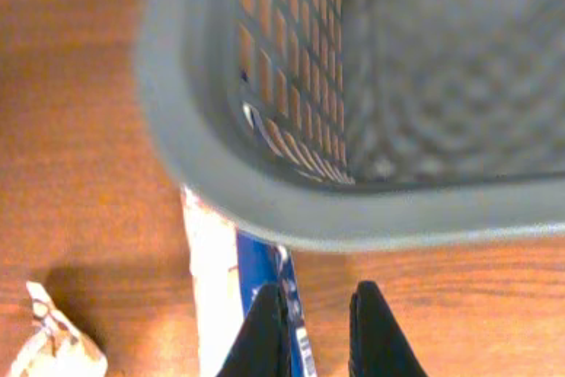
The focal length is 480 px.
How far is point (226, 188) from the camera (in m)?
0.138
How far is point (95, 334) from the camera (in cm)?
41.4
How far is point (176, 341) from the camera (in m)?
0.403
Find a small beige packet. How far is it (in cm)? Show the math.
Position in the image: (60, 364)
Opposite edges: (24, 345), (105, 368)
Span in pixels = √((105 - 24)² + (368 - 345)²) = 84 px
Actual span ≈ 6.5 cm
Depth = focal length × actual span / span in pixels = 480 × 6.5 / 84 = 37.1 cm
